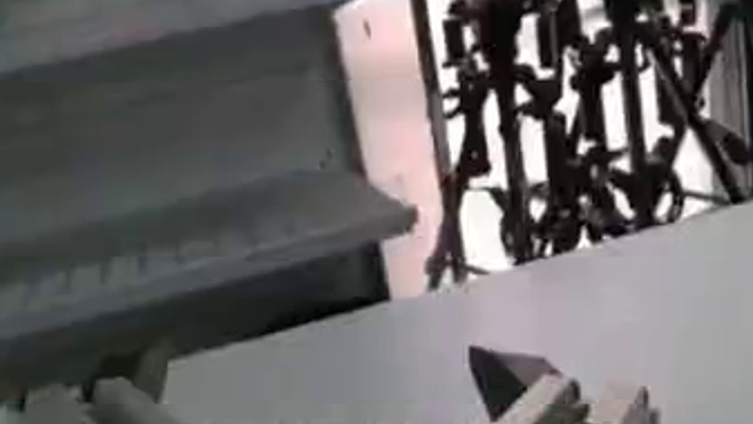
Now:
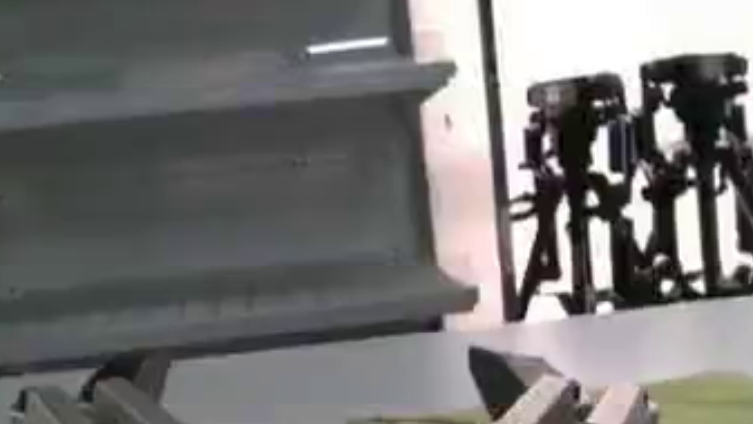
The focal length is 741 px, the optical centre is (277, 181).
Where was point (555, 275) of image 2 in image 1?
[485, 169]
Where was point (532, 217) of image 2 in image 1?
[460, 114]
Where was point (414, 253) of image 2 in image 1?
[342, 167]
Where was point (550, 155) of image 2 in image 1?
[475, 49]
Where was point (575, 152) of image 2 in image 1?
[500, 45]
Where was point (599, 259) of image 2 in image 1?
[532, 155]
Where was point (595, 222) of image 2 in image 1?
[527, 120]
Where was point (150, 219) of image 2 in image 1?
[55, 167]
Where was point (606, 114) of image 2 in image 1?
[532, 5]
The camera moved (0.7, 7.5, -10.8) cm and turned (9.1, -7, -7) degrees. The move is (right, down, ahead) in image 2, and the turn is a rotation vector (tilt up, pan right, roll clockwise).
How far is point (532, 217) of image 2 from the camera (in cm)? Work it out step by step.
Match in image 1: (460, 114)
Lens distortion: small
With the camera's turn undone = (460, 114) rotated by (-9.1, 7, 7) degrees = (560, 261)
Parallax in y = 261 − 217 = 44 px
Pixels from centre = 261 − 181 = 80 px
Depth = (focal length × move down − pixels from centre × move ahead) ÷ parallax = (741 × 7.5 − 80 × (-10.8)) ÷ 44 = (5557.5 − (-864)) ÷ 44 = 6421.5 ÷ 44 = 145.9 cm
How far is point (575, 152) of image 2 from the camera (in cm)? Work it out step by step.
Match in image 1: (500, 45)
Lens distortion: small
With the camera's turn undone = (500, 45) rotated by (-9.1, 7, 7) degrees = (608, 195)
Parallax in y = 195 − 152 = 43 px
Pixels from centre = 195 − 181 = 14 px
Depth = (focal length × move down − pixels from centre × move ahead) ÷ parallax = (741 × 7.5 − 14 × (-10.8)) ÷ 43 = (5557.5 − (-151.2)) ÷ 43 = 5708.7 ÷ 43 = 132.8 cm
